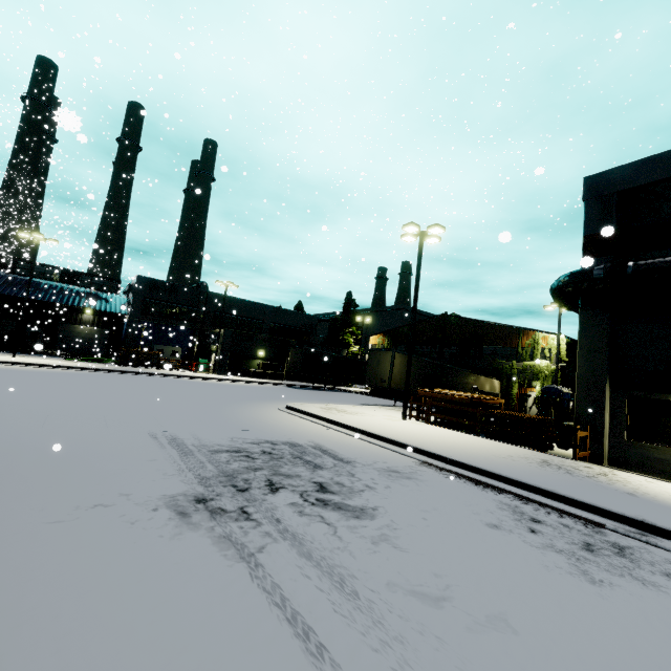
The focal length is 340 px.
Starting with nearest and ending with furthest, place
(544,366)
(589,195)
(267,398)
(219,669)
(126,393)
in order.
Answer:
1. (219,669)
2. (589,195)
3. (126,393)
4. (267,398)
5. (544,366)

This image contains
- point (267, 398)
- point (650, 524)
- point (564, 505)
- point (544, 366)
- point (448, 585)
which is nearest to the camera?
point (448, 585)

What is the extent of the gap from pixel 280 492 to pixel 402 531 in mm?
2266

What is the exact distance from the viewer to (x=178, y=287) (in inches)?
1604

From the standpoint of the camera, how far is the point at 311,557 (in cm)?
419

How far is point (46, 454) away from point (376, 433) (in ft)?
29.4

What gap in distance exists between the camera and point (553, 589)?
412cm

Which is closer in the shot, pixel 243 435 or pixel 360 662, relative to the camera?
pixel 360 662

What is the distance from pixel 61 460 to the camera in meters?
6.44

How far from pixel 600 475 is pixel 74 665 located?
1198 cm

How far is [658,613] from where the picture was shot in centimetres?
389

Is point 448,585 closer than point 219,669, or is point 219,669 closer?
point 219,669

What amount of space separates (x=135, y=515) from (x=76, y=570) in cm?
128

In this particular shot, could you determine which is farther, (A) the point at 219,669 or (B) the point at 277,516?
(B) the point at 277,516

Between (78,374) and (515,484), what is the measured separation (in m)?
25.3

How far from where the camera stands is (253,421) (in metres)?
12.8

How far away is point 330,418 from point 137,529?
33.1 feet

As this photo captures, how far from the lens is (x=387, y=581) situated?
152 inches

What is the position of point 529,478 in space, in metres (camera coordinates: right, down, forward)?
(4.80, 3.53, 8.27)

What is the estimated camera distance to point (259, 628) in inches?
117

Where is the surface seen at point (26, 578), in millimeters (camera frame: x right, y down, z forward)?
(-2982, 2344, 3240)

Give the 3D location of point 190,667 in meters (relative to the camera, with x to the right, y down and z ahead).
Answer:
(-1.09, 2.49, 2.51)

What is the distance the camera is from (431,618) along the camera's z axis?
3.36 metres
